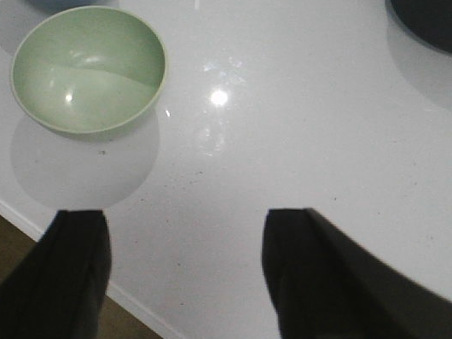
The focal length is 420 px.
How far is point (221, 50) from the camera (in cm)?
44.6
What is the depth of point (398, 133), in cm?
40.2
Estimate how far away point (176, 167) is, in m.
0.381
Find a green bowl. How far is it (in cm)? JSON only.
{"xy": [89, 71], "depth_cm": 41.9}
